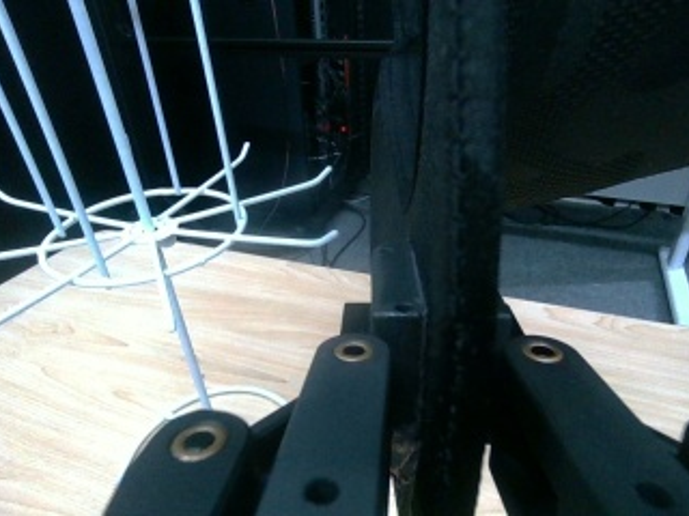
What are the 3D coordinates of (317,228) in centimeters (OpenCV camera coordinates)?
(-10.6, -11.8, 191.3)

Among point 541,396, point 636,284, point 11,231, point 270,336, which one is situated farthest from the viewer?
point 636,284

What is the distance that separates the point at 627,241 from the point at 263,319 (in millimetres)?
1678

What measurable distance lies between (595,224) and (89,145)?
1789 millimetres

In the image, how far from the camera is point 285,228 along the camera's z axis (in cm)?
181.6

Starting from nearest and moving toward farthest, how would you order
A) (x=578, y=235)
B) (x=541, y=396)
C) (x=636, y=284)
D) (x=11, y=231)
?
(x=541, y=396), (x=11, y=231), (x=636, y=284), (x=578, y=235)

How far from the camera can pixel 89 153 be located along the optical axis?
1237 mm

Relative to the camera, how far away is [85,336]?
50.1cm

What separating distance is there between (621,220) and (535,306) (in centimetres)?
166.1

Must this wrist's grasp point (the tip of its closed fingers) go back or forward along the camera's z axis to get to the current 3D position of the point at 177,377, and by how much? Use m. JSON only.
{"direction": "forward", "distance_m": 0.331}

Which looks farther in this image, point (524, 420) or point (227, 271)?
point (227, 271)

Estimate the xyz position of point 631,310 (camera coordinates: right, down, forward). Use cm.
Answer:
(87.7, 16.1, 137.0)

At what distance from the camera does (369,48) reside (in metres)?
1.092

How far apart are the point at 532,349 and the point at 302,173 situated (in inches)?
68.76

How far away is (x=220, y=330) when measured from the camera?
498 millimetres

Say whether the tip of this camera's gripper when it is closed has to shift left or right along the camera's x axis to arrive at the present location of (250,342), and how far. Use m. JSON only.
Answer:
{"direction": "left", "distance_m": 0.109}

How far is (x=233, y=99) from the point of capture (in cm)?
161.2

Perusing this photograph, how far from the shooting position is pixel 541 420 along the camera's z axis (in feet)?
0.199

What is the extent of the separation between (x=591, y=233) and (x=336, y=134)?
3.672 ft

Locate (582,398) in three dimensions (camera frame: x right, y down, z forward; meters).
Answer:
(0.033, 0.019, 0.062)

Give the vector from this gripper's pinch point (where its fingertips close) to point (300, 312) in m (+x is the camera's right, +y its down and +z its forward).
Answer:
(-0.063, 0.054, 0.405)

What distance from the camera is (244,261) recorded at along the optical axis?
0.615m

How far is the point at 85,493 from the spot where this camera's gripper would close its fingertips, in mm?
351

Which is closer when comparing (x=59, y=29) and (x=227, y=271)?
(x=227, y=271)

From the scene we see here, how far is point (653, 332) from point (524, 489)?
0.480 metres

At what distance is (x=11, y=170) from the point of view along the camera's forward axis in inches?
40.64

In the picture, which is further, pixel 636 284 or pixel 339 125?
pixel 339 125
